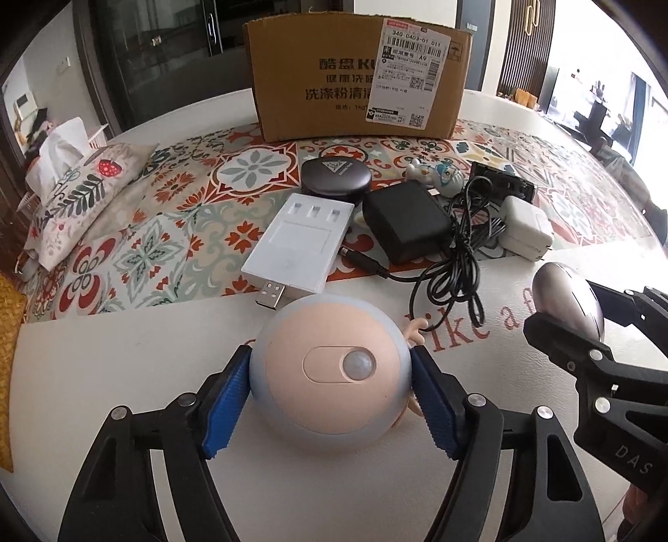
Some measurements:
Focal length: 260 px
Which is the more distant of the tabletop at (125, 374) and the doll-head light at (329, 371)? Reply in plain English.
Of the two, the tabletop at (125, 374) and the doll-head light at (329, 371), the farther is the tabletop.
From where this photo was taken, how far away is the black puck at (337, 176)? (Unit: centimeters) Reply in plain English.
Seen from the camera, the black puck at (337, 176) lies at a depth of 17.6 centimeters.
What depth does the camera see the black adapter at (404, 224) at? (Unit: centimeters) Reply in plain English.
The black adapter at (404, 224) appears at a camera distance of 14.7 centimeters.
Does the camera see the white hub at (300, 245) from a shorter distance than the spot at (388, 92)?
Yes
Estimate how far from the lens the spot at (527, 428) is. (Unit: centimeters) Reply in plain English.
The spot at (527, 428) appears at a camera distance of 5.6 centimeters.
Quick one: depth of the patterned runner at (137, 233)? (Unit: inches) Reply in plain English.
Relative to the camera, the patterned runner at (137, 233) sits at a depth of 7.5 inches.
